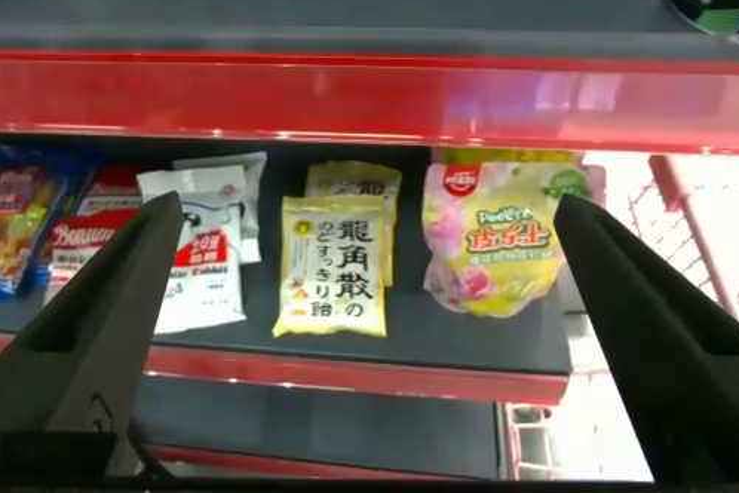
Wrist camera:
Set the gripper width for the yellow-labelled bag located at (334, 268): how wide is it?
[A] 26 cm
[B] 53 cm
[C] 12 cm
C
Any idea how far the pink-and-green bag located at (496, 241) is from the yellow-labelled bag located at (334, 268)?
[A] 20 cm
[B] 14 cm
A
